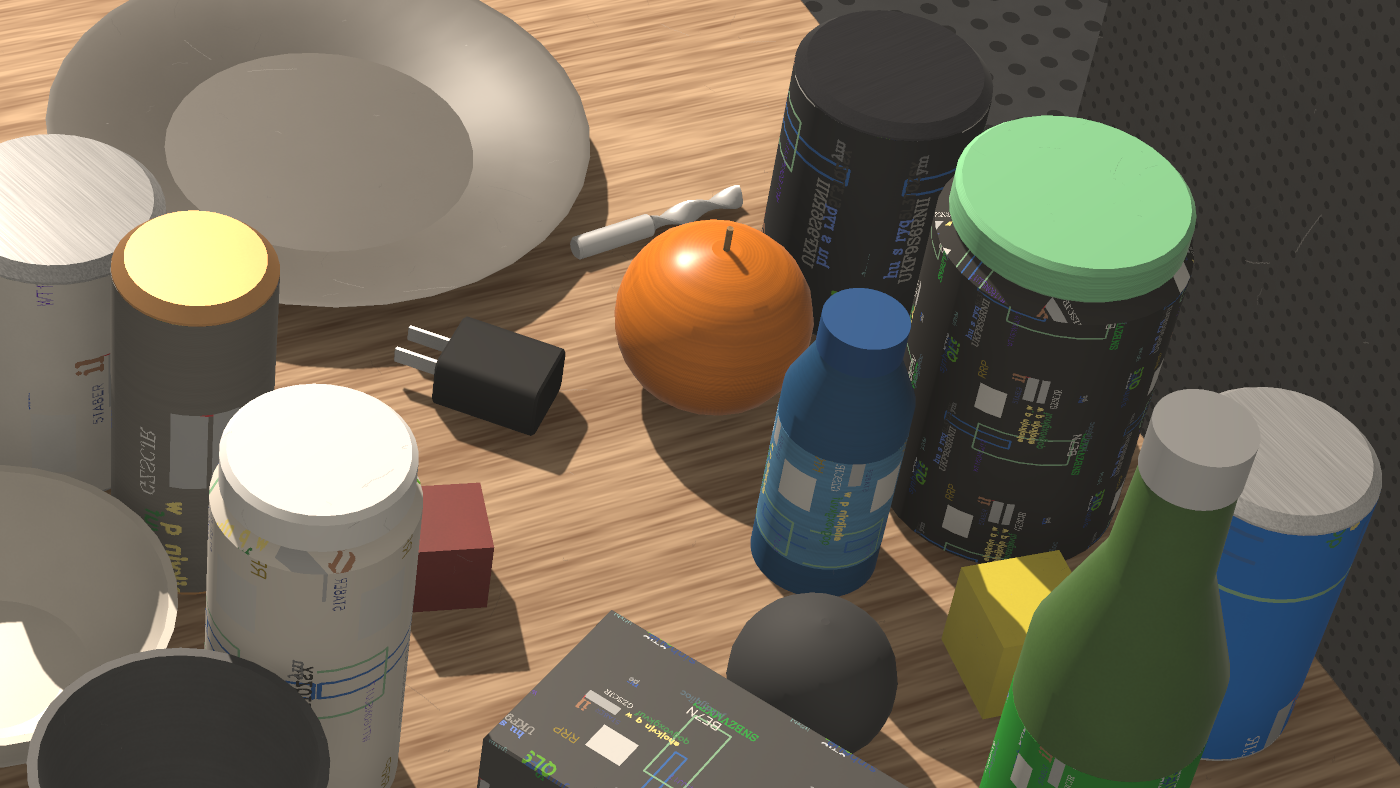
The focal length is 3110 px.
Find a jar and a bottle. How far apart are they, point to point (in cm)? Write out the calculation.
Jar: at (1040, 335), depth: about 103.2 cm
Bottle: at (1136, 621), depth: about 87.3 cm
Difference across the image: about 8.4 cm
Depth difference = 103.2 - 87.3 = 15.9 cm
Distance = sqrt(difference across the image^2 + depth difference^2) = sqrt(8.4^2 + 15.9^2) = 18.0 cm
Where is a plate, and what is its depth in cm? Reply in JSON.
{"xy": [340, 132], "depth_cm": 123.6}
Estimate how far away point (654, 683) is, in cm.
96.0
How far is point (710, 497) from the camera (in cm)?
112.4
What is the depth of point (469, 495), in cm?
106.7
